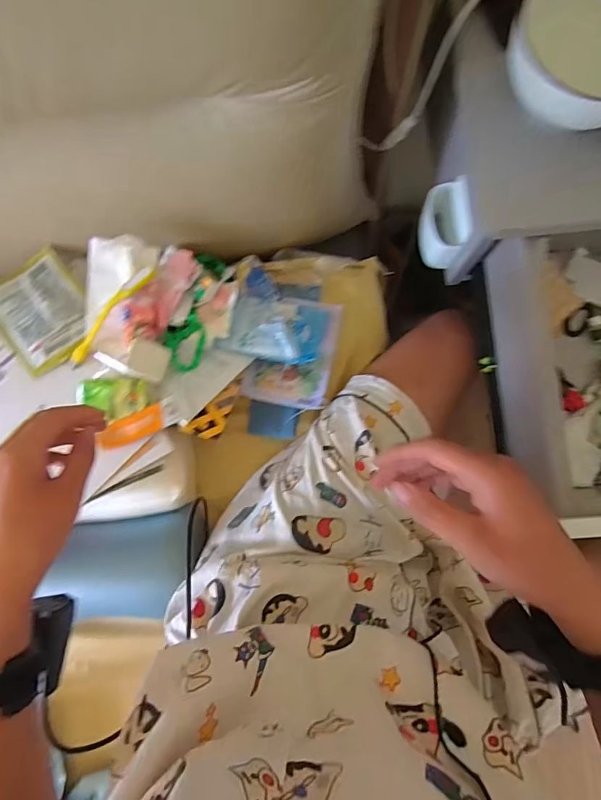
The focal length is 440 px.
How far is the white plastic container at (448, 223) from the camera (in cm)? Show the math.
Opposite edges: (445, 182), (444, 270)
Actual size across the line of sight ≈ 11.5 cm
Size in pixels = √((445 − 444)² + (270 − 182)²) = 88 px
Distance = focal length × actual size / size in pixels = 440 × 11.5 / 88 = 57.5 cm
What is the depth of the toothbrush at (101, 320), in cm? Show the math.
Opposite edges: (149, 269), (71, 363)
Actual size across the line of sight ≈ 15.0 cm
Size in pixels = √((149 − 71)² + (363 − 269)²) = 122 px
Distance = focal length × actual size / size in pixels = 440 × 15.0 / 122 = 54.1 cm
